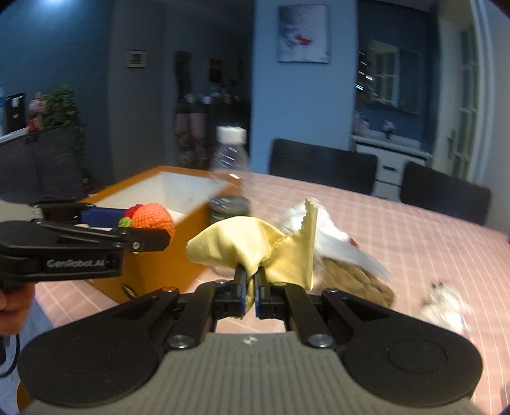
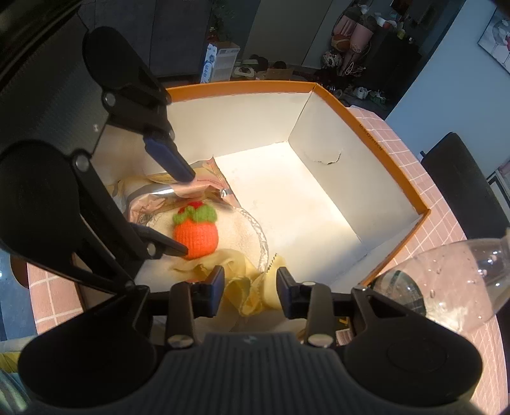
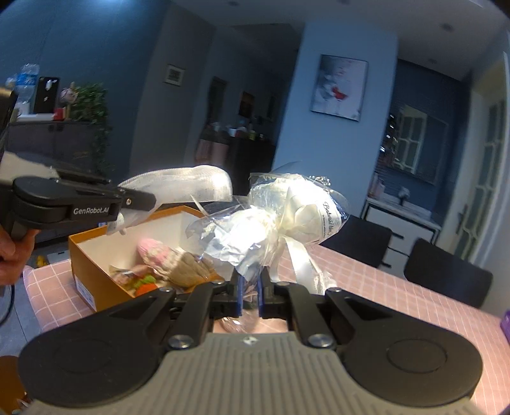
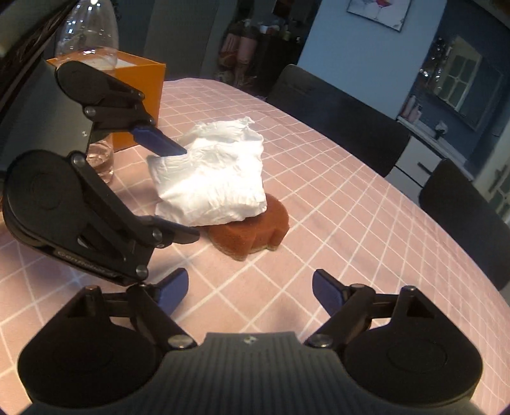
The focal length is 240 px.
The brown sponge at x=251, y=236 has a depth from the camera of 20.6 centimeters.
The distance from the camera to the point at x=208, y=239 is 22.6 centimeters.
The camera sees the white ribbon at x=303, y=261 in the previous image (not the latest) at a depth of 12.4 centimeters.
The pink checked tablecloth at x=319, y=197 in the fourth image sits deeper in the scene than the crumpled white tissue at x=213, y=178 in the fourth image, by 13.6 centimeters.
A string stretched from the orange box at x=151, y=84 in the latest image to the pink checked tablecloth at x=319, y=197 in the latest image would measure 28.3 centimeters.
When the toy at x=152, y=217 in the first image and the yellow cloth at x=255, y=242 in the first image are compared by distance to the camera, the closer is the yellow cloth.
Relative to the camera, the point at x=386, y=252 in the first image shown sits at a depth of 44.3 centimeters.
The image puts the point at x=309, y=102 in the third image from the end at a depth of 28.4 centimeters.
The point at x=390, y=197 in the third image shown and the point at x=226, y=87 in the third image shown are 242.8 centimeters apart.
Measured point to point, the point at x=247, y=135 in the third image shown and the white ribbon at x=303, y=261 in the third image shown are 335.8 centimeters apart.
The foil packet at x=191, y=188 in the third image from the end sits 19.5 centimeters from the camera.
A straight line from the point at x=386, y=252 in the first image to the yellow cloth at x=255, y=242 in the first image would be 41.8 centimeters long.
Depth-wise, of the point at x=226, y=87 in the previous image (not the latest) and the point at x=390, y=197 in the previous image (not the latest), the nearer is the point at x=390, y=197 in the previous image (not the latest).
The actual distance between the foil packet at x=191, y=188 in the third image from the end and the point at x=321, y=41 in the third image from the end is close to 266.1 centimeters.
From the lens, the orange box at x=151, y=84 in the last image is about 25.8 centimeters away.
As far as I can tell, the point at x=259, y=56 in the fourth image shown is 242.5 centimeters from the camera.
